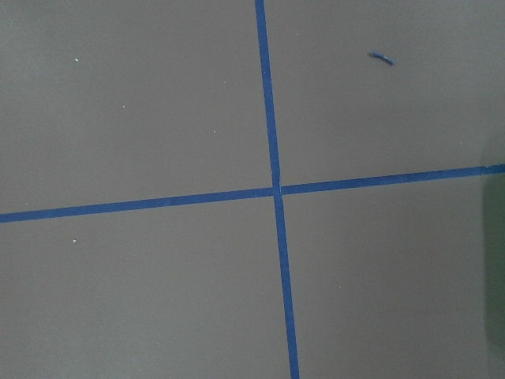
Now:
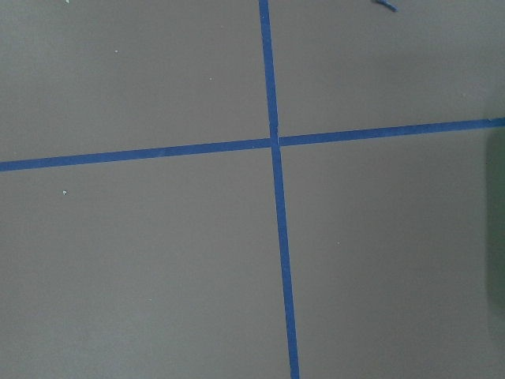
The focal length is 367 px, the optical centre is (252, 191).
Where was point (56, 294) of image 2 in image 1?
[67, 339]
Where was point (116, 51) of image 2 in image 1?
[123, 106]
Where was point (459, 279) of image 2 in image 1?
[459, 321]
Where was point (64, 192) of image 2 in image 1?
[73, 241]
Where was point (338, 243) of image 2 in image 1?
[339, 288]
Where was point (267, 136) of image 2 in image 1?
[270, 185]
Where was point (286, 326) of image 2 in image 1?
[290, 369]
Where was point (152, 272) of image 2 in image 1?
[159, 317]
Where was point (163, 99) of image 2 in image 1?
[169, 151]
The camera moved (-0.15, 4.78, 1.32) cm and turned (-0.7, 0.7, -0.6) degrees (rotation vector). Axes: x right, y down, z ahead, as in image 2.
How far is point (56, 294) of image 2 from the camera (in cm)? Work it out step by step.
Same point in image 1: (67, 339)
Lens distortion: small
With the camera's turn undone = (67, 339) rotated by (0.7, -0.7, 0.6) degrees = (61, 333)
Disparity in y = 333 - 294 = 39 px
Pixels from centre = 333 - 191 = 142 px
Depth = (focal length * move down - pixels from centre * move ahead) / disparity = (367 * 4.78 - 142 * 1.32) / 39 = (1754.26 - 187.44) / 39 = 1566.82 / 39 = 40.2 cm
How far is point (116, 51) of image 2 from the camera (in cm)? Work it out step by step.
Same point in image 1: (123, 106)
Lens distortion: small
With the camera's turn undone = (123, 106) rotated by (0.7, -0.7, 0.6) degrees = (118, 99)
Disparity in y = 99 - 51 = 48 px
Pixels from centre = 99 - 191 = -92 px
Depth = (focal length * move down - pixels from centre * move ahead) / disparity = (367 * 4.78 - (-92) * 1.32) / 48 = (1754.26 - (-121.44)) / 48 = 1875.7 / 48 = 39.1 cm
